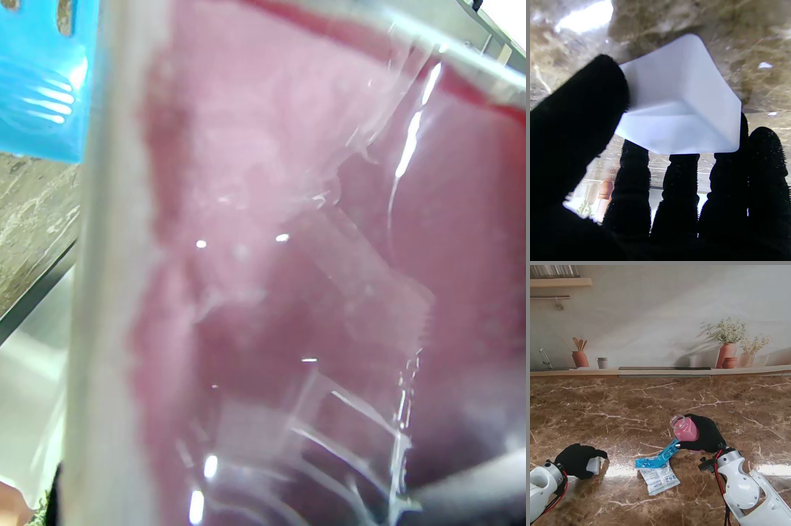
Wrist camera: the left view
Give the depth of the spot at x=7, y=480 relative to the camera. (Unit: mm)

~514 mm.

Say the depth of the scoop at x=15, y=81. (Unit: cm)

~10.0 cm.

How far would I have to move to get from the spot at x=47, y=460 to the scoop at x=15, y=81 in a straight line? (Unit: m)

~0.551 m.

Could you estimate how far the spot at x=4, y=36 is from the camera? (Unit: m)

~0.097 m.

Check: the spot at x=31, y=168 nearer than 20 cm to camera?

No.

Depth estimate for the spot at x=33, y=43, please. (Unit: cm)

~10.1 cm.

